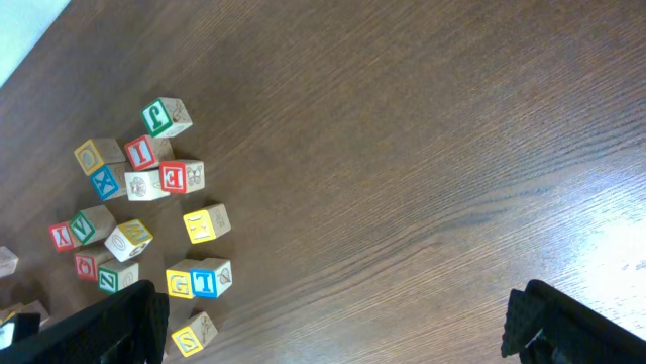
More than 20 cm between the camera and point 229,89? Yes
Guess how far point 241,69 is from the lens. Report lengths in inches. 12.6 in or so.
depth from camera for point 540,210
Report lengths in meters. 0.271 m from the camera.
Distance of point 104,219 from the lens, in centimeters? Point 104,219 sits about 37.8 cm away.
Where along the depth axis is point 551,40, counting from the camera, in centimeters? Roughly 24.9 cm from the viewpoint.
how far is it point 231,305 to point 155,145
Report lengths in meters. ~0.194 m
